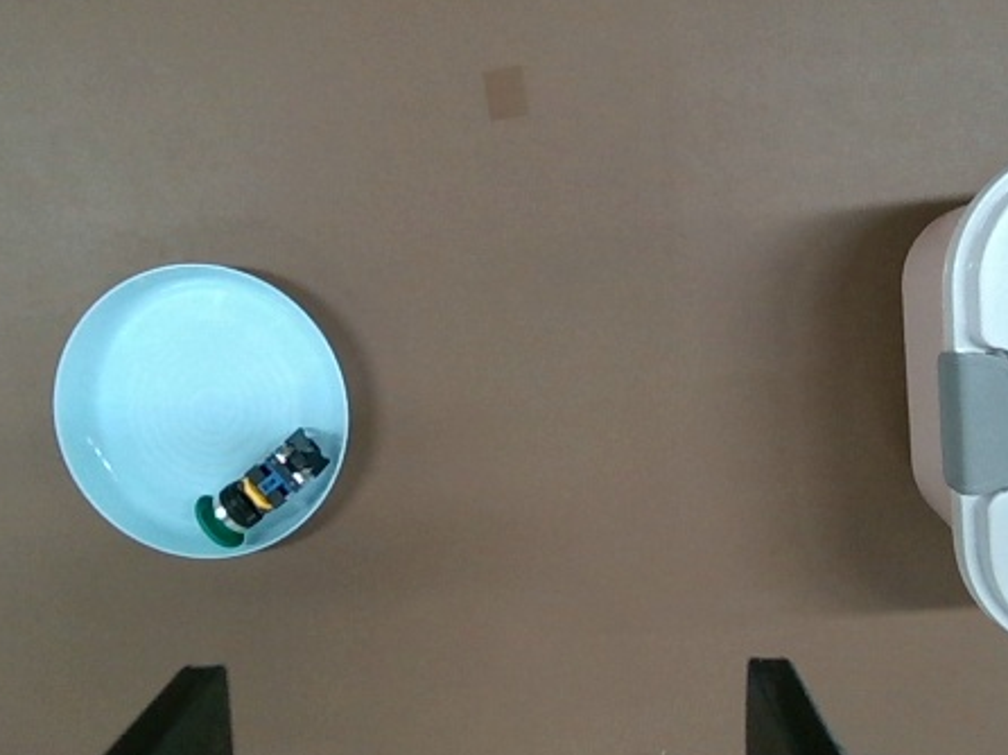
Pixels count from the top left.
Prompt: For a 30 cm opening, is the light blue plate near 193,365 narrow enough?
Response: Yes

